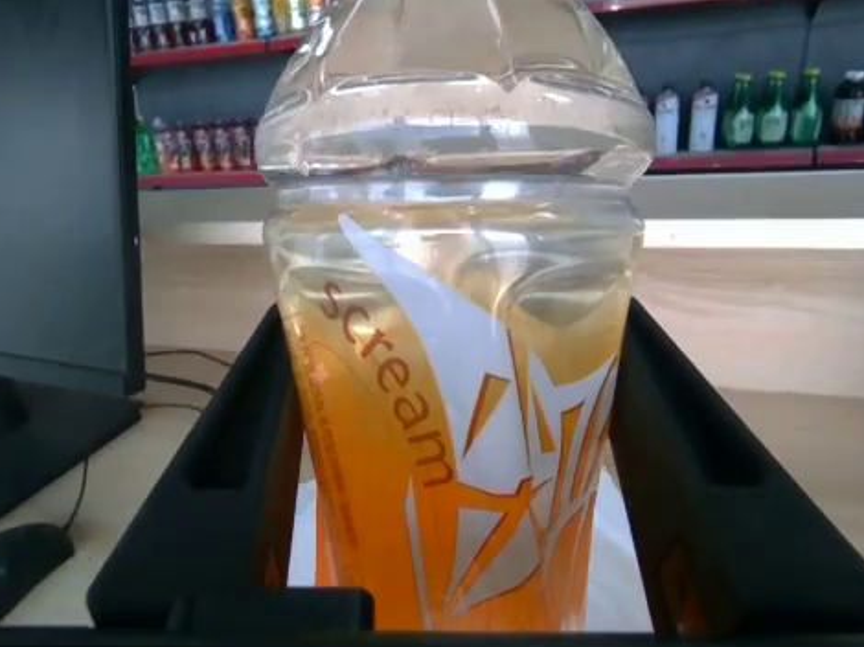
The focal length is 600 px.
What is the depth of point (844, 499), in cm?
35.0
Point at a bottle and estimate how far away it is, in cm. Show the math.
Position in the image: (850, 98)
Endpoints: (845, 145), (854, 70)
Size in the image = sqrt((854 - 845)^2 + (145 - 70)^2) = 76 px
Physical size ≈ 18.5 cm
Depth = focal length * physical size / size in the image = 600 * 18.5 / 76 = 146.1 cm
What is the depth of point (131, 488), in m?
0.436
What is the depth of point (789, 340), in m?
0.431
